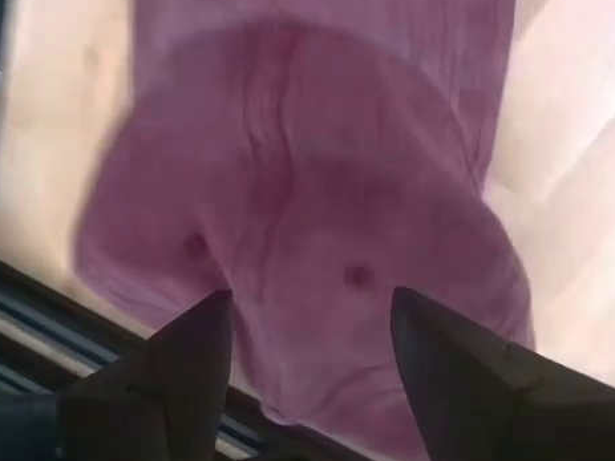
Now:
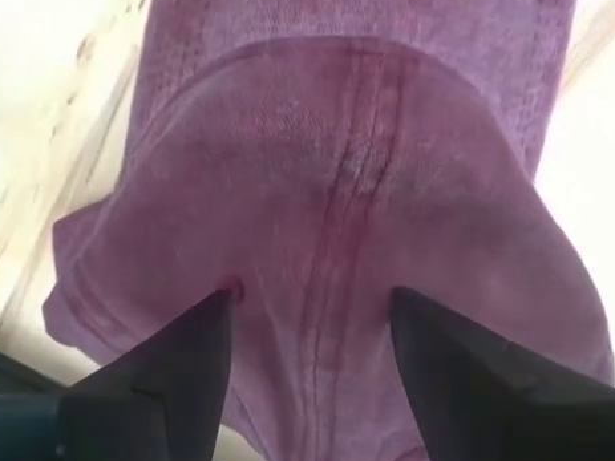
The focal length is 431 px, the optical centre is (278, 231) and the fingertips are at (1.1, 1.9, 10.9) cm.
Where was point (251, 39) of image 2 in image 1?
[187, 34]
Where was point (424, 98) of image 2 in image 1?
[307, 69]
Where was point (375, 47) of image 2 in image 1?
[269, 31]
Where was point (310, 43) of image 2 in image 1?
[221, 33]
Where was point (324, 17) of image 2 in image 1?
[232, 12]
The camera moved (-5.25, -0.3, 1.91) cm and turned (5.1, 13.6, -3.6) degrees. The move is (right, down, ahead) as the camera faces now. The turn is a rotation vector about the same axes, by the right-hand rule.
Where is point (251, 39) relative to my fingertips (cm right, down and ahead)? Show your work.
In image 1: (187, 34)
Lens distortion: small
Corrected for the turn = (187, 34) rotated by (-5.1, -13.6, 3.6) degrees = (91, 57)
Parallax in x = 91 − 251 = -160 px
Pixels from centre = 91 − 278 = -187 px
Depth = (focal length × move right − pixels from centre × move ahead) ÷ parallax = (431 × (-5.25) − (-187) × 1.91) ÷ (-160) = (-2262.75 − (-357.17)) ÷ (-160) = -1905.58 ÷ (-160) = 11.9 cm
Right of the camera = (x − centre x) × depth ÷ focal length = (251 − 278) × 11.9 ÷ 431 = -0.7 cm
Down from the camera = (y − centre y) × depth ÷ focal length = (39 − 231) × 11.9 ÷ 431 = -5.3 cm
From the fingertips = (right, down, depth) − fingertips = (-0.7, -5.3, 11.9) − (1.1, 1.9, 10.9) = (-1.8, -7.2, 1.0) cm
Between the fingers? no
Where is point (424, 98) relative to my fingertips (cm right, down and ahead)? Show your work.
In image 1: (307, 69)
Lens distortion: small
Corrected for the turn = (307, 69) rotated by (-5.1, -13.6, 3.6) degrees = (213, 109)
Parallax in x = 213 − 424 = -211 px
Pixels from centre = 213 − 278 = -65 px
Depth = (focal length × move right − pixels from centre × move ahead) ÷ parallax = (431 × (-5.25) − (-65) × 1.91) ÷ (-211) = (-2262.75 − (-124.15)) ÷ (-211) = -2138.6 ÷ (-211) = 10.1 cm
Right of the camera = (x − centre x) × depth ÷ focal length = (424 − 278) × 10.1 ÷ 431 = 3.4 cm
Down from the camera = (y − centre y) × depth ÷ focal length = (98 − 231) × 10.1 ÷ 431 = -3.1 cm
From the fingertips = (right, down, depth) − fingertips = (3.4, -3.1, 10.1) − (1.1, 1.9, 10.9) = (2.3, -5.0, -0.8) cm
Between the fingers? no
